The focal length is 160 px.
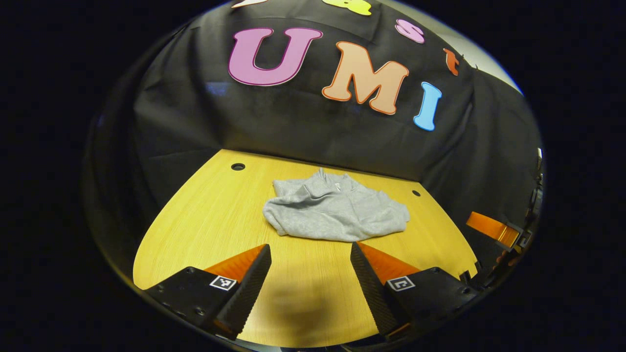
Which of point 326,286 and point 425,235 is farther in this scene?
point 425,235

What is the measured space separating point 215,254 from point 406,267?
0.325 m

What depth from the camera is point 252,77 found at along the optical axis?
1.303ft

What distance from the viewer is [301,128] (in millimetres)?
555

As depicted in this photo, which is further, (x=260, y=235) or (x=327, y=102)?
(x=327, y=102)

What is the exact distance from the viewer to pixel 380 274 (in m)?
0.085

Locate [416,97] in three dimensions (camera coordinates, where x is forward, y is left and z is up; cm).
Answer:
(46.5, -44.1, 40.1)

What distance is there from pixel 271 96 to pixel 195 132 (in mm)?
357

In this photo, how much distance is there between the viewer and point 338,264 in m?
0.294

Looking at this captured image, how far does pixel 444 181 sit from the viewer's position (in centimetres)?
63.0

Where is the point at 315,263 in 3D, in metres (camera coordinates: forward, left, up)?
(0.287, -0.006, -0.199)

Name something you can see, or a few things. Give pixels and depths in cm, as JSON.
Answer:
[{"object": "grey garment", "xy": [337, 213], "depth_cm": 38.9}, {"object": "wooden counter", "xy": [205, 230], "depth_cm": 28.1}]

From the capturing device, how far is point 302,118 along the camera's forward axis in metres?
0.527

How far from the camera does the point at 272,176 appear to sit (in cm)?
53.7

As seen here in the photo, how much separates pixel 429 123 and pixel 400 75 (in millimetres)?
300

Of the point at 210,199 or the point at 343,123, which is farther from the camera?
the point at 343,123

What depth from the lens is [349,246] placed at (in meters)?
0.344

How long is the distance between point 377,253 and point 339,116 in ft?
1.758
